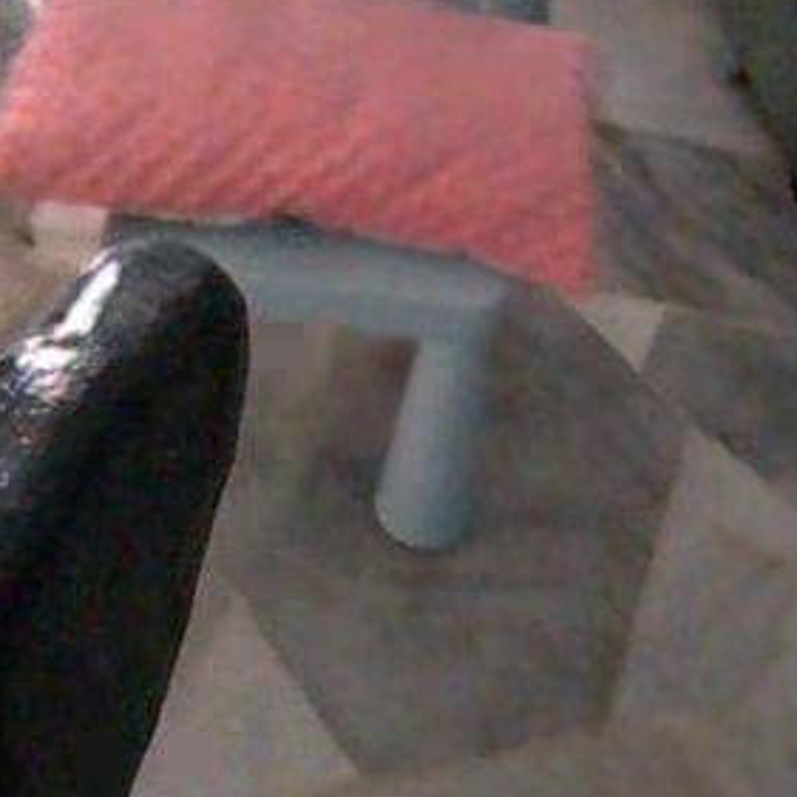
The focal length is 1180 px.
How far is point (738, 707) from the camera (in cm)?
91.6
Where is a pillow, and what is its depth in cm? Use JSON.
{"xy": [389, 117], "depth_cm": 77.1}
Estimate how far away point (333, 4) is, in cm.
84.6
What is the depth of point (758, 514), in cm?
104.9
